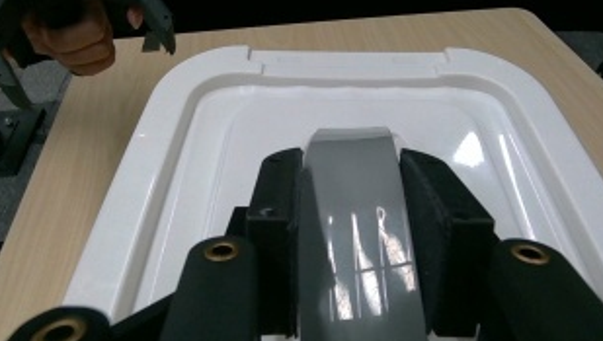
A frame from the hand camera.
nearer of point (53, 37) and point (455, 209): point (455, 209)
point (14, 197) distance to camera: 1240 mm
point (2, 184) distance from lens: 1278 mm
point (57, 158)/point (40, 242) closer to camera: point (40, 242)
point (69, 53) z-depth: 318 mm
